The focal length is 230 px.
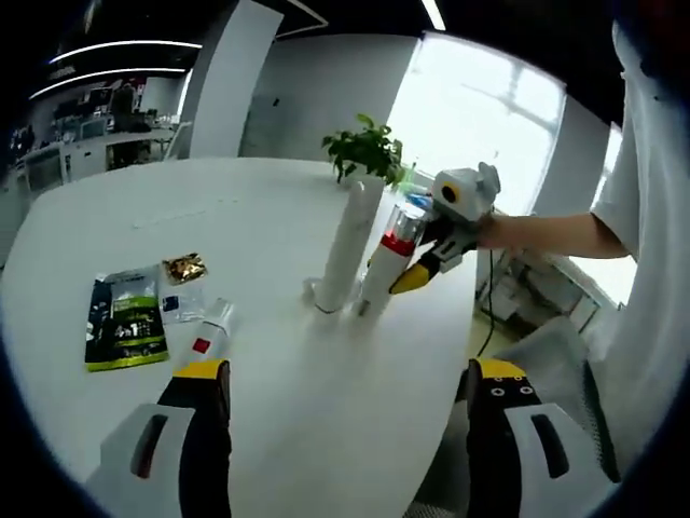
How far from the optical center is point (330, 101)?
2353 mm

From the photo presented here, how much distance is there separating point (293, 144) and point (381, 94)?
52.84 inches

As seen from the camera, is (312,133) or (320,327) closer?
(320,327)

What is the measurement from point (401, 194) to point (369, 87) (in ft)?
5.788

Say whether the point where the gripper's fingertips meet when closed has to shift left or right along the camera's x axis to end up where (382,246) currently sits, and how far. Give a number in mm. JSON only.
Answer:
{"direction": "right", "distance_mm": 38}

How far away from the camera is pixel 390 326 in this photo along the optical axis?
31.7 centimetres

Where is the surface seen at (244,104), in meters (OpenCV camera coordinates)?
(-1.321, -1.924, 2.140)

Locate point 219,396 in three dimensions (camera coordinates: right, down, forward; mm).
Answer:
(-53, 55, 68)

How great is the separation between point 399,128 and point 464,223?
2387mm

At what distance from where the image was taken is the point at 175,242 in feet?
1.009

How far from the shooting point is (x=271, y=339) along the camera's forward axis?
0.236 m

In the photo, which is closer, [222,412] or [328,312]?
[222,412]

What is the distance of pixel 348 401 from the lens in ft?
0.649

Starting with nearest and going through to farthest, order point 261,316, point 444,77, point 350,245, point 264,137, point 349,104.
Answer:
point 350,245, point 261,316, point 444,77, point 349,104, point 264,137

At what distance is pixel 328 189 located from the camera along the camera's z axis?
34.60 inches

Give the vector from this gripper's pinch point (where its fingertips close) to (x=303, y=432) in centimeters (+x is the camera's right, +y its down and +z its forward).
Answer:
(-3.9, 10.3, 3.2)

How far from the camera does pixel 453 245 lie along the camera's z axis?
267 millimetres

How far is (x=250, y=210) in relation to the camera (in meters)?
0.498

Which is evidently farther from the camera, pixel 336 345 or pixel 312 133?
pixel 312 133

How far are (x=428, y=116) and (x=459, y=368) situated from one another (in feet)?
8.137

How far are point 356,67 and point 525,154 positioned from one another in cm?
216.5

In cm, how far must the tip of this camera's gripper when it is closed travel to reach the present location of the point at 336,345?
14.5

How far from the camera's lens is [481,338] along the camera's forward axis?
1.631 meters

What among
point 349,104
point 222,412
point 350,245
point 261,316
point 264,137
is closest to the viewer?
point 222,412

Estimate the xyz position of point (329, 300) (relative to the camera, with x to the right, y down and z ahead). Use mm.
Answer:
(-23, 46, 250)

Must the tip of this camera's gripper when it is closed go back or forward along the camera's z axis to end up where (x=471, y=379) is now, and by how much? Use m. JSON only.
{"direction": "back", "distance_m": 0.031}

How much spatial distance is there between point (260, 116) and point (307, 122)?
98.7 cm
